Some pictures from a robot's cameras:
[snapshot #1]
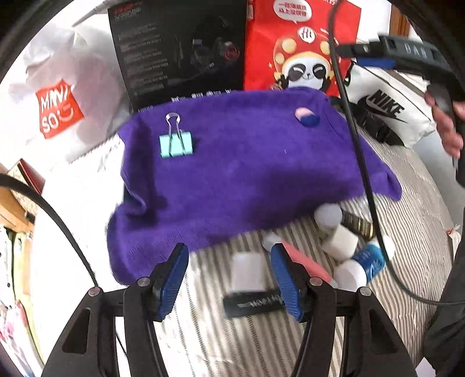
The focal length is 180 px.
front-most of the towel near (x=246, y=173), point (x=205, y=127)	the towel near (x=246, y=173)
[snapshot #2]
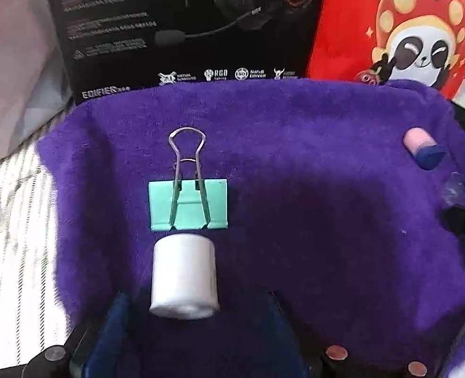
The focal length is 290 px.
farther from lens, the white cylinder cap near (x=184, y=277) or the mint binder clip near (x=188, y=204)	the mint binder clip
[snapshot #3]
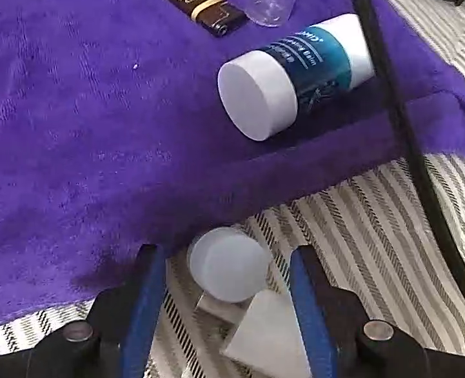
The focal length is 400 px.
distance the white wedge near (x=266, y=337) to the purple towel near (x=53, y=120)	0.125 m
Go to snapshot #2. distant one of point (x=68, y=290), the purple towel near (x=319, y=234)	the purple towel near (x=319, y=234)
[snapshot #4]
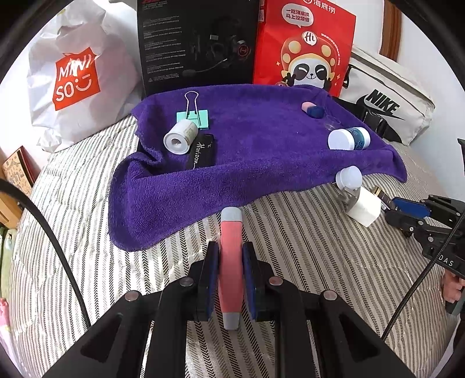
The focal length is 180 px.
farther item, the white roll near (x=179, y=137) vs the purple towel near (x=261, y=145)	the purple towel
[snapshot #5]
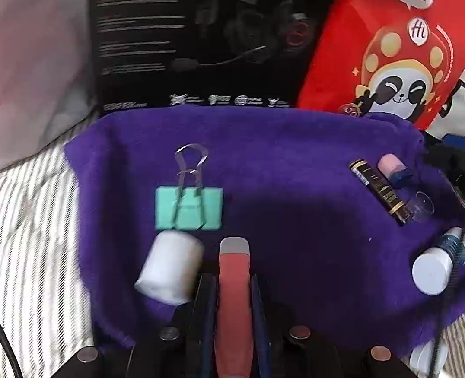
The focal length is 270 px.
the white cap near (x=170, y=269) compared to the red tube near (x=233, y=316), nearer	the red tube
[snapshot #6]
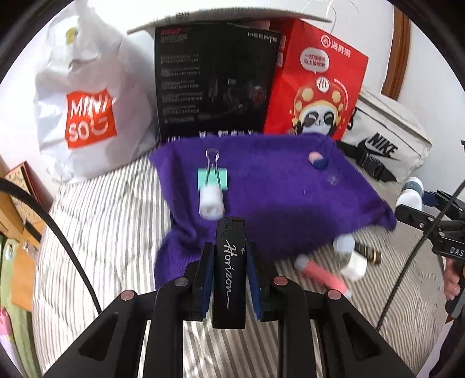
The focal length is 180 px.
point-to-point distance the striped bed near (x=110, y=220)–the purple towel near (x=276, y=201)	0.234 m
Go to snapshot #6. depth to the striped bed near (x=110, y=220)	0.205 m
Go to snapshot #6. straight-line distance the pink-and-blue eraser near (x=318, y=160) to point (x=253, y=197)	0.164 m
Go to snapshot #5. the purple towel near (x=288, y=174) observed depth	0.220 m
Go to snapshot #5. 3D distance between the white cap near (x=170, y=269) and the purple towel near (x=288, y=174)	0.134 m
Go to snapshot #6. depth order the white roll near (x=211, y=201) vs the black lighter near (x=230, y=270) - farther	the white roll
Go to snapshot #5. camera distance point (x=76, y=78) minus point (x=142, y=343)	0.132 m
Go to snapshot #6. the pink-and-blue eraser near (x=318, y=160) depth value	0.303 m
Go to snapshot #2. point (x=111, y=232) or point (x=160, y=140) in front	point (x=111, y=232)
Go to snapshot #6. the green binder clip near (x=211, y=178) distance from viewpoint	0.245 m
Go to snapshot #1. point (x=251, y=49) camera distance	0.208 m
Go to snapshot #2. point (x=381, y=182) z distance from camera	0.198 m
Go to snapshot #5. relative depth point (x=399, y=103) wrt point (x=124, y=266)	0.132 m
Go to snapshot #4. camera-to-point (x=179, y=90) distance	0.236 m
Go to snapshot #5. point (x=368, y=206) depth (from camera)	0.214 m
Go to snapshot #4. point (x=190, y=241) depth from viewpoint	0.130 m
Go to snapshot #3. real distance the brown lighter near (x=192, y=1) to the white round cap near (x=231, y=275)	0.147 m
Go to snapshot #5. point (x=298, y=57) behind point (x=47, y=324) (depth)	0.116 m
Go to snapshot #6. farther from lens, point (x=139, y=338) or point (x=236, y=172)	point (x=236, y=172)
